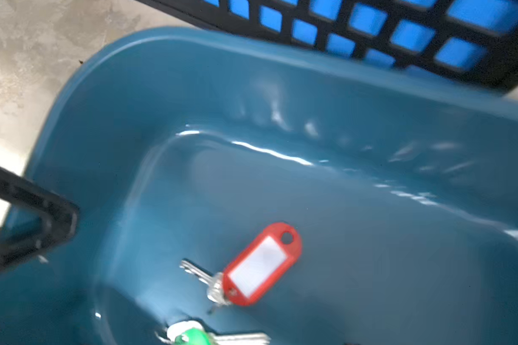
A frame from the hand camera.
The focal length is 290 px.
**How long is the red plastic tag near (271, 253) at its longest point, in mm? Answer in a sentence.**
The real-world length of the red plastic tag near (271, 253) comes to approximately 52 mm.

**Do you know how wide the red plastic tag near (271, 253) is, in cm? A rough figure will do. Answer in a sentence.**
Width-wise, the red plastic tag near (271, 253) comes in at 2 cm.

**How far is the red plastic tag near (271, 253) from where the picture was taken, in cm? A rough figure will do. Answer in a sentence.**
From where the picture was taken, the red plastic tag near (271, 253) is about 16 cm away.

